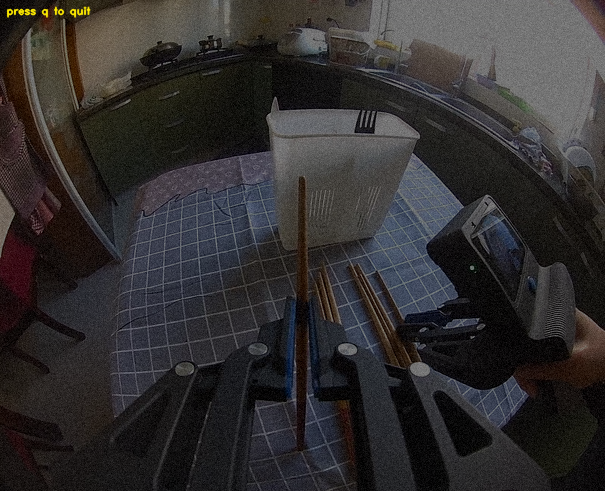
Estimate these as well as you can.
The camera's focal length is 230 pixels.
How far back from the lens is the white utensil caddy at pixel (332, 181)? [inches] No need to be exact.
Approx. 8 inches
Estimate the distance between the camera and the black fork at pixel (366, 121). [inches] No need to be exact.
Approx. 9 inches
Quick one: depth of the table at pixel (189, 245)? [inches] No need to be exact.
Approx. 12 inches
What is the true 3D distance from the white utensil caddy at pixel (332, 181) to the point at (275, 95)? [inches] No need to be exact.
Approx. 58 inches
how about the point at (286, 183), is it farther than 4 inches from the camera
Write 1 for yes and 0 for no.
1
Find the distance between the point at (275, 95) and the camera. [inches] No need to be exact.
Approx. 52 inches
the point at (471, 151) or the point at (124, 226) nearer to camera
The point at (471, 151)
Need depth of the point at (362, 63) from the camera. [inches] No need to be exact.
Approx. 35 inches
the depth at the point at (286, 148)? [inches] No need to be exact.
Approx. 7 inches
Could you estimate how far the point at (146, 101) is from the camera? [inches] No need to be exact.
Approx. 40 inches
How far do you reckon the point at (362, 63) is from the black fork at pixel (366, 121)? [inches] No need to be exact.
Approx. 43 inches
